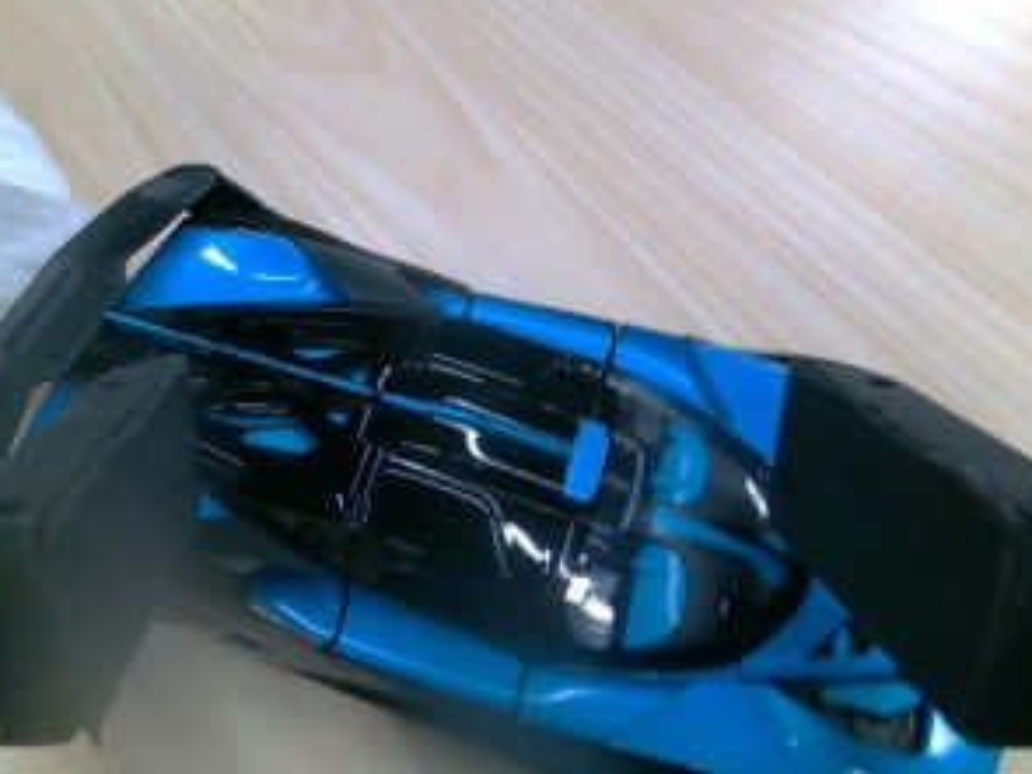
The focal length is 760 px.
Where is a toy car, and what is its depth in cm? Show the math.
Pixel: (488, 544)
Edges: (471, 708), (600, 319)
Apparent size = sqrt((600 - 471)**2 + (708 - 319)**2) = 410 px
True size ~ 5.7 cm
Depth = focal length * true size / apparent size = 760 * 5.7 / 410 = 10.6 cm
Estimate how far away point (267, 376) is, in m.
0.111
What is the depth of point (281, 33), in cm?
20.8
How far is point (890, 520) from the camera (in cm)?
7.3
